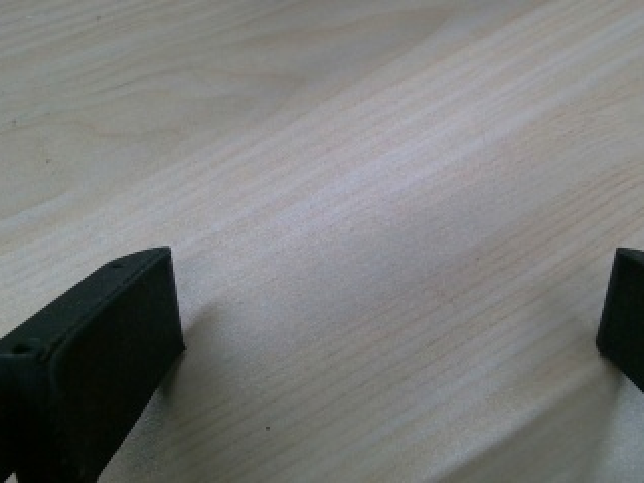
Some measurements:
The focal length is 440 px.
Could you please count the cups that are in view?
There are no cups in view.
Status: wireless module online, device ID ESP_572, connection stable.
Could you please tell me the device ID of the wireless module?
The device ID is ESP_572.
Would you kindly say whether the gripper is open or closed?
Open
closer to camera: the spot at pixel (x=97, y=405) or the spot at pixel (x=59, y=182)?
The spot at pixel (x=97, y=405)
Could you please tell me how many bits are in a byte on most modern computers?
Eight bits
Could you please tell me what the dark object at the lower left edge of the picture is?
A black gripper finger
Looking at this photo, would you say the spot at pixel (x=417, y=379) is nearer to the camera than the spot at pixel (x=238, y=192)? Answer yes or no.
Yes
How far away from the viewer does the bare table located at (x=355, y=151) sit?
5.0 inches
